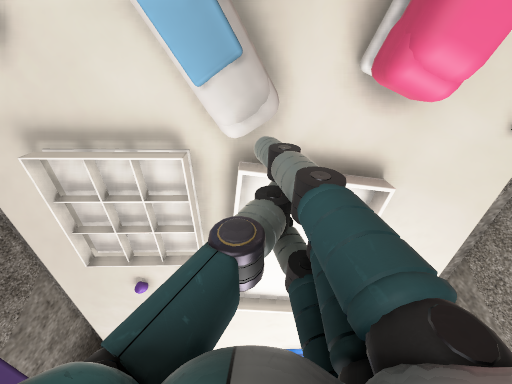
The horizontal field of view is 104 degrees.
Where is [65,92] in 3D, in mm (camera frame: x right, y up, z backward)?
(-264, 138, -277)

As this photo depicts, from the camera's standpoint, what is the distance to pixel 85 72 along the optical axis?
26.6 cm

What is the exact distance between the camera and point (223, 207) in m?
0.38

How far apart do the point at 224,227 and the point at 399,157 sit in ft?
1.15

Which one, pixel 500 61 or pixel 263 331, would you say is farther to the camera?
pixel 263 331

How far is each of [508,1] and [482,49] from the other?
0.03m

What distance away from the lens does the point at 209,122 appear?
0.30m

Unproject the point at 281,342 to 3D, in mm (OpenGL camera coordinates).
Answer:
(85, -499, -664)

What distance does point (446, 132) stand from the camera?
320 millimetres

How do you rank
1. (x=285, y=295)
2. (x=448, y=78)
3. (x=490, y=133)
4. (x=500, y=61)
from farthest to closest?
(x=285, y=295)
(x=490, y=133)
(x=500, y=61)
(x=448, y=78)

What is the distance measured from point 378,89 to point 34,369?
2.53 metres

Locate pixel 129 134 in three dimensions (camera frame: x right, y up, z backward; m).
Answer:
(-0.195, 0.089, -0.309)

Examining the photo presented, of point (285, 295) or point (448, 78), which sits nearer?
point (448, 78)

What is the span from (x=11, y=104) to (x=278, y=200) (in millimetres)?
406

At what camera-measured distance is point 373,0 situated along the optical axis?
237 mm

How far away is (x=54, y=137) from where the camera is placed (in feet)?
1.01

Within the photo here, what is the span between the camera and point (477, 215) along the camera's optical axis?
40.9 centimetres

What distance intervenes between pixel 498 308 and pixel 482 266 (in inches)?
10.36

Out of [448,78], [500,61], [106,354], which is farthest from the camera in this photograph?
[500,61]

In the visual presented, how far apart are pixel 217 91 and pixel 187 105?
110 mm

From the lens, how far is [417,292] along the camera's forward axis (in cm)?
5.3

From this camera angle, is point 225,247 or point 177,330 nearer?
point 177,330

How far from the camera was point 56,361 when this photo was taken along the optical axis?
1.59 metres
